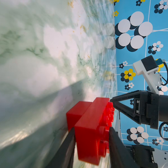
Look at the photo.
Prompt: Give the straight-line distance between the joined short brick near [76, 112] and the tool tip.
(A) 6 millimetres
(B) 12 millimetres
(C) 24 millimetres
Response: C

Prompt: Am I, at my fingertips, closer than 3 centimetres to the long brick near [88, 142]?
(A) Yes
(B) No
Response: A

